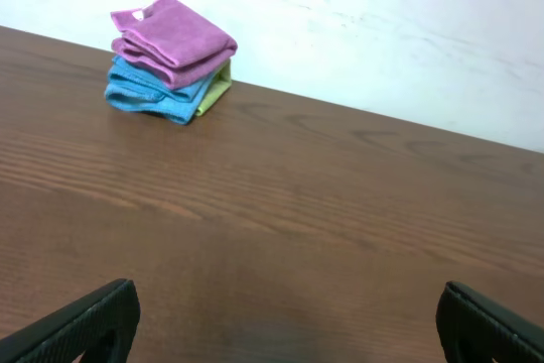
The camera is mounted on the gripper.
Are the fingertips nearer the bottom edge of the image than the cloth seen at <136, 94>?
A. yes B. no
A
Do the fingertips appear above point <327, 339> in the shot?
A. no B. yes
B
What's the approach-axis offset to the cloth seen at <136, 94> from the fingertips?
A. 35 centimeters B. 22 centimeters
A
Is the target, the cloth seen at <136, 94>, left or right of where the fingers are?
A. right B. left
B
